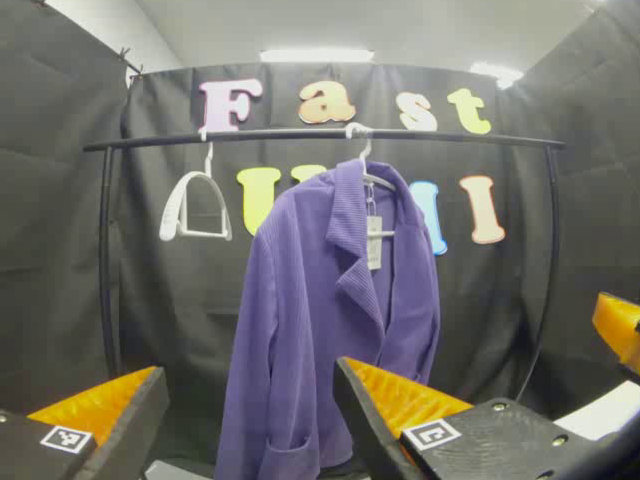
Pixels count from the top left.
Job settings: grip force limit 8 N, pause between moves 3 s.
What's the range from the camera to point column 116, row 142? 479 mm
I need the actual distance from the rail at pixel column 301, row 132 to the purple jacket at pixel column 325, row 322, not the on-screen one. 342 mm
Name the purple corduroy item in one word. Jacket
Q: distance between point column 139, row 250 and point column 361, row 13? 2549 mm
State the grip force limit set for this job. 8 N
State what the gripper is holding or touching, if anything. Nothing clearly held
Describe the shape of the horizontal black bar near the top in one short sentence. It is a long, thin, straight rod.
